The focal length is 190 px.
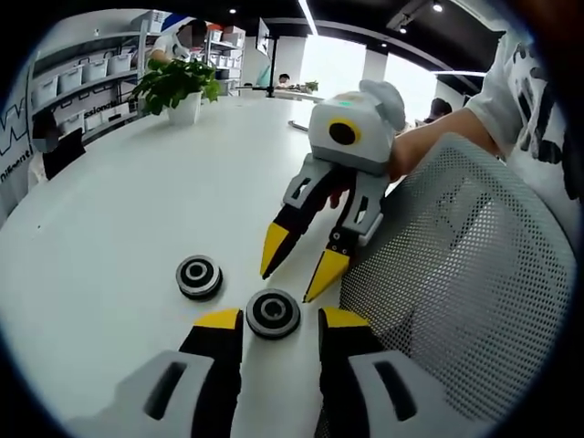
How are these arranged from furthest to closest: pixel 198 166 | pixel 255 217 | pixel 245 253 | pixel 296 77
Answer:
pixel 296 77 > pixel 198 166 > pixel 255 217 > pixel 245 253

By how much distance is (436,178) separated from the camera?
0.15 meters

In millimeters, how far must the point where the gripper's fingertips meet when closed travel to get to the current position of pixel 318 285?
36

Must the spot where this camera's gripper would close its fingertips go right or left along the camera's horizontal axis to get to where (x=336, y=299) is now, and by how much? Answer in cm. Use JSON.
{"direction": "right", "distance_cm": 4.2}

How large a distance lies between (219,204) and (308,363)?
0.728ft

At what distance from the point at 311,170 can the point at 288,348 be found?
164 mm

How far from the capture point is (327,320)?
91 millimetres

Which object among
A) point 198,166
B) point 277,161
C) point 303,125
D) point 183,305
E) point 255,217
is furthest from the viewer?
point 303,125

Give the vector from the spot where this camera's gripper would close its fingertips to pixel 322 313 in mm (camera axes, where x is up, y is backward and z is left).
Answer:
(7, 16, -15)

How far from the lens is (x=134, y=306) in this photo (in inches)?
5.08

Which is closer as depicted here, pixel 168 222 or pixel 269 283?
pixel 269 283

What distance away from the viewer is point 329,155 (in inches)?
6.75

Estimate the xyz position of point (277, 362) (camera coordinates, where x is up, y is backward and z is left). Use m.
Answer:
(-0.110, -0.123, 0.009)

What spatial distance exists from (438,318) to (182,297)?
0.738ft

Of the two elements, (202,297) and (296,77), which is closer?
(202,297)

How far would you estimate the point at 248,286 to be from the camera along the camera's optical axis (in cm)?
17.2

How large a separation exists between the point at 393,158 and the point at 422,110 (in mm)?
5264

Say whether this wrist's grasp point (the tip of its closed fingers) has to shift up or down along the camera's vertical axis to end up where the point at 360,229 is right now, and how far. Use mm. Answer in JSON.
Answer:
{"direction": "up", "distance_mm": 53}

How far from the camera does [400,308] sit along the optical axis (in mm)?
145

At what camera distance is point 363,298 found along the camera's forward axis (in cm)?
18.7

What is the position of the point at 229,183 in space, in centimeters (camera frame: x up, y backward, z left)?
(6.2, -30.1, 9.7)

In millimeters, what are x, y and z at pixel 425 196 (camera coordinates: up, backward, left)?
(26, -161, -139)

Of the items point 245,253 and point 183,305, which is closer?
point 183,305

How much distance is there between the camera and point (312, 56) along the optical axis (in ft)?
11.44

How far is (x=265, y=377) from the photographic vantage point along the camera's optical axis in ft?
0.37

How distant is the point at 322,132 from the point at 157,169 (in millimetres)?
348

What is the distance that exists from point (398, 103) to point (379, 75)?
5.36 meters
